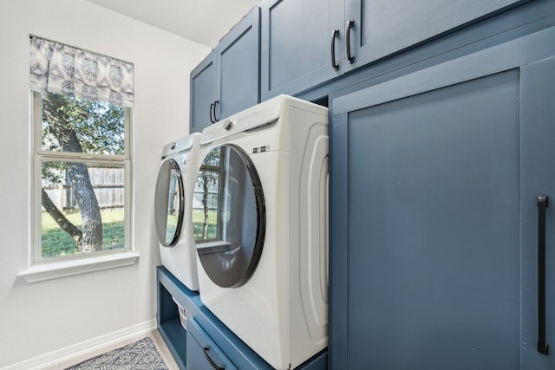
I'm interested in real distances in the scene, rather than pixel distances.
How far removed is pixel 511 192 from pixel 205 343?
1399 millimetres

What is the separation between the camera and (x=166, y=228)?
72.9 inches

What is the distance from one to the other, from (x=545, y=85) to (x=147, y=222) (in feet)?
8.37

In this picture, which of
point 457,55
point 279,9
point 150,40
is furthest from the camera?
point 150,40

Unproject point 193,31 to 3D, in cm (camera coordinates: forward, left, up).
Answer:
(235, 79, 145)

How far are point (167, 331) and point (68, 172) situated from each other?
155 cm

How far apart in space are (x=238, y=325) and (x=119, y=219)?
171 centimetres

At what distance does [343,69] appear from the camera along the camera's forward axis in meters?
1.00

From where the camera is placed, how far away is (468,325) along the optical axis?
2.28 feet

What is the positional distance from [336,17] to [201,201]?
105cm

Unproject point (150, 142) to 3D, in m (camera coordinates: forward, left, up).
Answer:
(2.30, 1.17, 0.39)

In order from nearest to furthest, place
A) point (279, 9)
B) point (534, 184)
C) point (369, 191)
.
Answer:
point (534, 184), point (369, 191), point (279, 9)

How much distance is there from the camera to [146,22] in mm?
2225

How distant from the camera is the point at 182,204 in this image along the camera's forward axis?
5.44 ft

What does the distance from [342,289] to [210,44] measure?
263 cm

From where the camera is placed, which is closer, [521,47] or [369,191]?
[521,47]

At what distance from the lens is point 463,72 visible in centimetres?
69

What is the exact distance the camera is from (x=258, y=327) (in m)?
0.99

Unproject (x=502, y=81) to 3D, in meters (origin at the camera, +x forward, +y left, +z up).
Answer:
(0.63, -0.57, 0.26)

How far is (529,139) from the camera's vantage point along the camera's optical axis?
59 centimetres

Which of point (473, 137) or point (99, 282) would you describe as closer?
point (473, 137)

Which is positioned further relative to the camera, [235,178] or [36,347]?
[36,347]

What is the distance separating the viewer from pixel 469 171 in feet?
2.27
